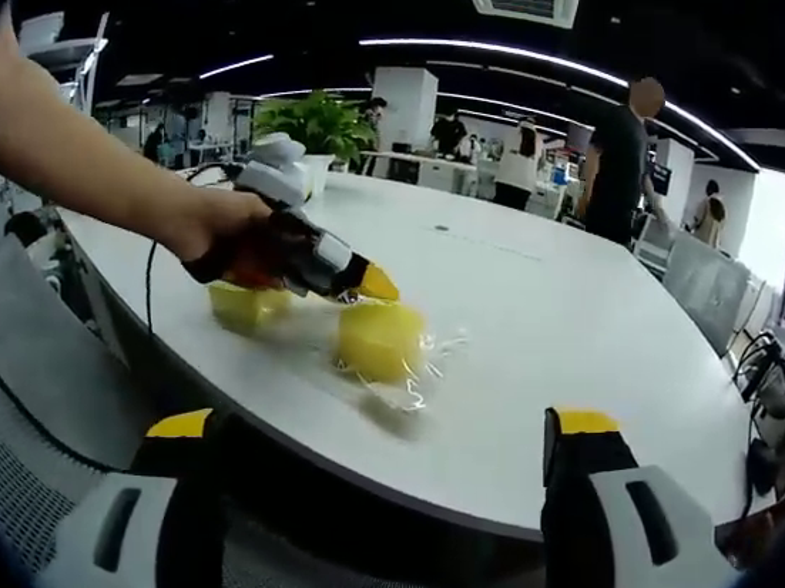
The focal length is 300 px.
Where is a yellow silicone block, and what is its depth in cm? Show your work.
Location: (378, 333)
Edges: (339, 343), (419, 343)
Apparent size = 419 − 339 = 80 px
Physical size ≈ 7.0 cm
Depth = focal length × physical size ÷ apparent size = 300 × 7.0 ÷ 80 = 26.2 cm
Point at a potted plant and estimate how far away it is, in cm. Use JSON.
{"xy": [328, 124], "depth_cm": 75.3}
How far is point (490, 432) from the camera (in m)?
0.211
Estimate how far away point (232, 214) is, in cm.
21.0
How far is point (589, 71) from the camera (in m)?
2.449
